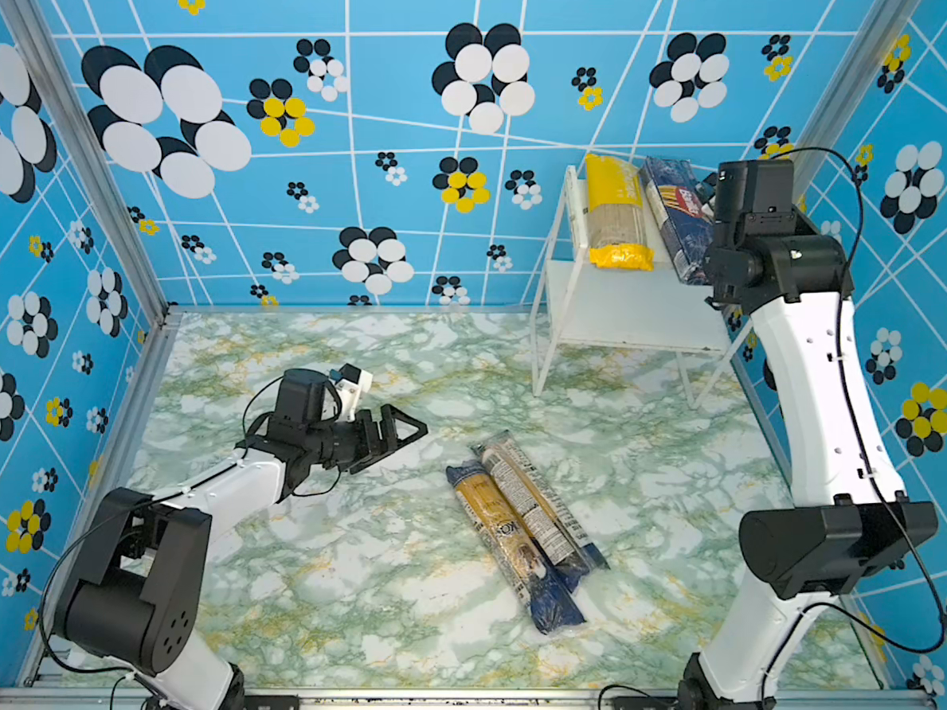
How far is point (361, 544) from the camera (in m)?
0.912
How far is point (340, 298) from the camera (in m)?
1.246
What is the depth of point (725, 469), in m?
0.988
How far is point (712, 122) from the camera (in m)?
0.949
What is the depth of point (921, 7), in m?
0.775
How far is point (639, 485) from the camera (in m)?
0.971
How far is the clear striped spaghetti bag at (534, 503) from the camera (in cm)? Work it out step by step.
Edges: (483, 439), (586, 567)
Physical span ≈ 25.1 cm
Apparent span = √((586 - 483)² + (567 - 439)²) = 164 px
Focal length ≈ 590 px
Distance from the camera = focal length · physical span / apparent span = 590 · 25.1 / 164 = 90.3 cm
